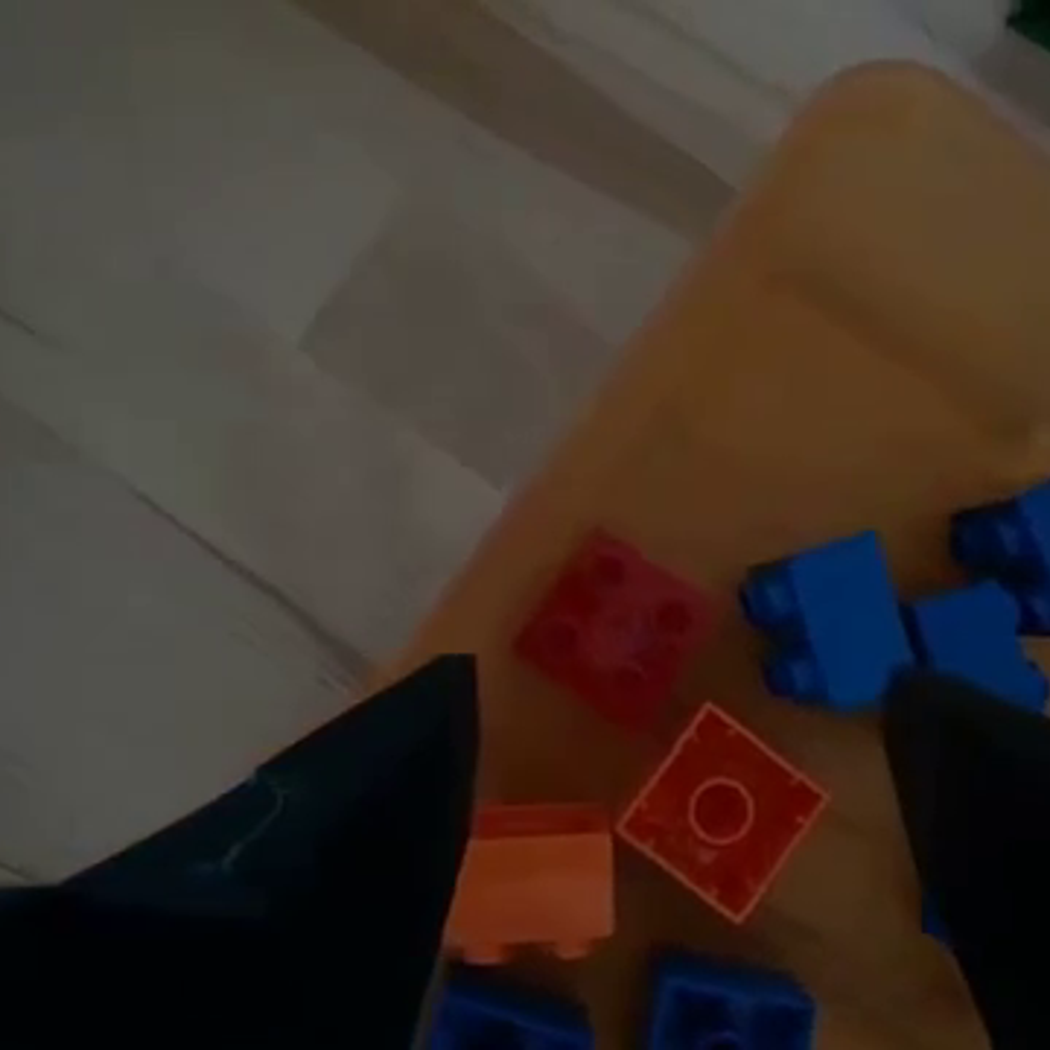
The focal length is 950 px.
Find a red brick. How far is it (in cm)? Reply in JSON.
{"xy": [616, 625], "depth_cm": 19.1}
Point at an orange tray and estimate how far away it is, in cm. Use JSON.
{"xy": [1033, 322], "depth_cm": 19.5}
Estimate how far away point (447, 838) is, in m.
0.092
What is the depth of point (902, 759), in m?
0.101
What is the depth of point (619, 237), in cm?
22.4
